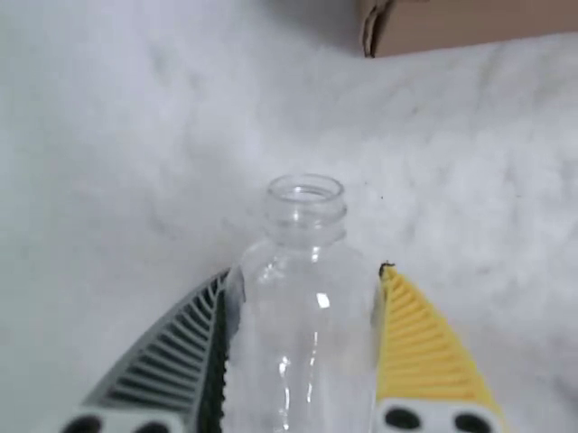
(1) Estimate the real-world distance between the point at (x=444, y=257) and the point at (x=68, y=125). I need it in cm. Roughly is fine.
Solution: It's about 15 centimeters.
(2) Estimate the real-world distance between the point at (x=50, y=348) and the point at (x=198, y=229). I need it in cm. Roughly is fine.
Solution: It's about 8 centimeters.
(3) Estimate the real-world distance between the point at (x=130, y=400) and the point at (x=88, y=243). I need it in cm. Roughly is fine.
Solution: It's about 10 centimeters.
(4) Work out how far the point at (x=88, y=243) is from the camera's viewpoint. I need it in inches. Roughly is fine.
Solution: I'd estimate 6 inches.
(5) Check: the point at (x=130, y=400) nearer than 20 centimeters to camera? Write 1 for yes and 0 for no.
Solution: 1
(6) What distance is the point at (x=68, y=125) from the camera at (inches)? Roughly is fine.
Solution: Close to 6 inches.
